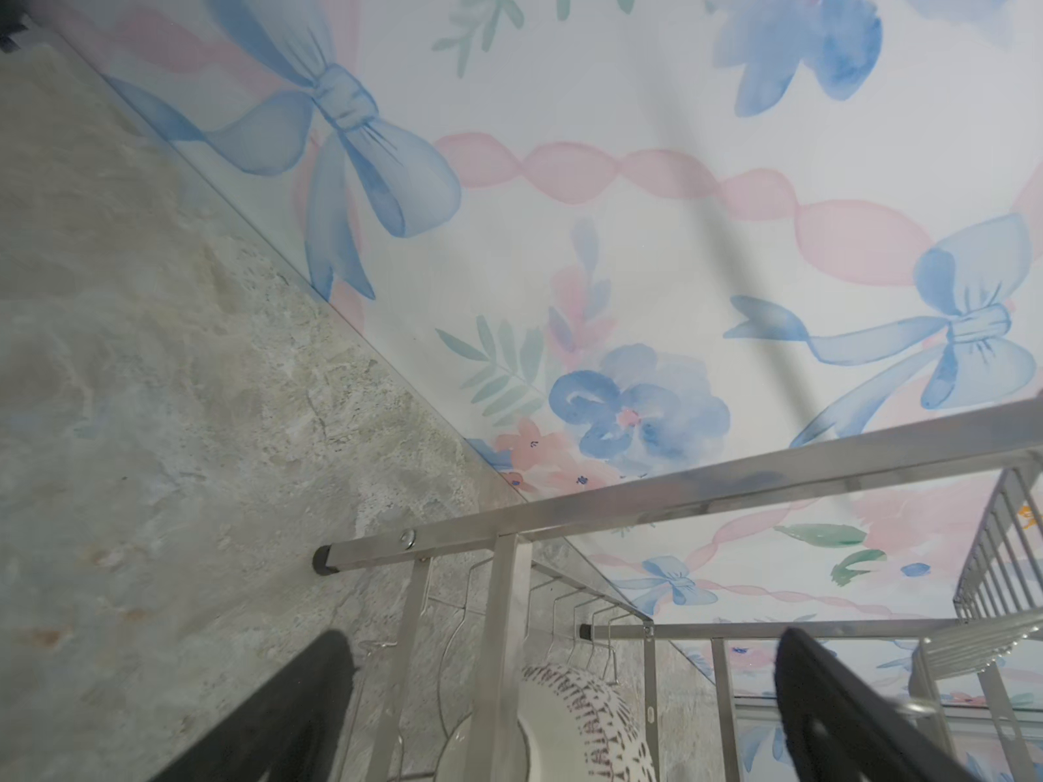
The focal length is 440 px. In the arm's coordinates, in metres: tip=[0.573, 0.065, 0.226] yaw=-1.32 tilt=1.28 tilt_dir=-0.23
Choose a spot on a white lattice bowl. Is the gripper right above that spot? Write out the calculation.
White lattice bowl: pixel (585, 739)
Going straight down, the gripper lands at: (152, 675)
Offset right in the image ≈ 0.114 m
Offset up in the image ≈ -0.024 m
Image right, in the arm's axes = (cos(yaw), sin(yaw)) = (cos(-1.32), sin(-1.32)) = (0.248, -0.969)
Image up, in the arm's axes = (-sin(yaw), cos(yaw)) = (0.969, 0.248)
Move = offset right × image right + offset up × image up = 0.114 × (0.248, -0.969) + (-0.024) × (0.969, 0.248) = (0.005, -0.116) m
Target = tip + move = (0.573, 0.065) + (0.005, -0.116) = (0.578, -0.051) m
Distance to move = √(0.005² + (-0.116)²) = 0.116 m
Lined up (within 0.02 m)? 0.116 ≥ 0.02, so no
